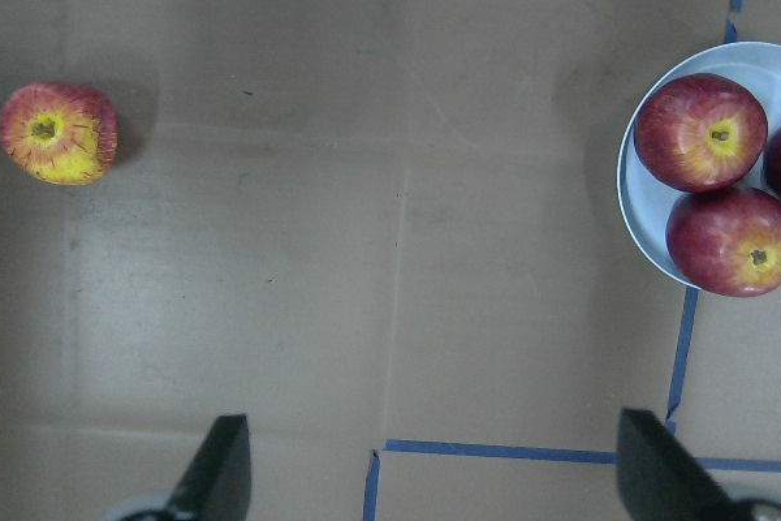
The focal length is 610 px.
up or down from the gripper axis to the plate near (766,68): Up.
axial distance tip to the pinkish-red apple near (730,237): 25 cm.
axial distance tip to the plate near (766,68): 30 cm.
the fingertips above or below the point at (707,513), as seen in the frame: Above.
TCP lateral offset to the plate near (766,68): Right 27 cm.
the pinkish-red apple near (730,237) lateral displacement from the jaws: Right 22 cm.
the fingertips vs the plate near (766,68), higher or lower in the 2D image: Lower.
